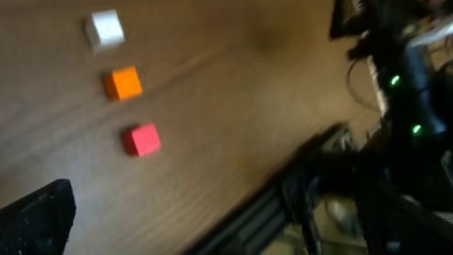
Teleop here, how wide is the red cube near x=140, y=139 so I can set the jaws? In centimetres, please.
I'd say 3.6 centimetres.
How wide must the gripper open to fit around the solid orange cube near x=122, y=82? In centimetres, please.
It's about 3.6 centimetres across.
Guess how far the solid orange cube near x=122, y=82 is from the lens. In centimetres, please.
Estimated at 31.5 centimetres.
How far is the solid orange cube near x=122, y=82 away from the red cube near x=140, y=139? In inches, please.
It comes to 2.5 inches.
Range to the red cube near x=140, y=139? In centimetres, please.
Estimated at 31.6 centimetres.
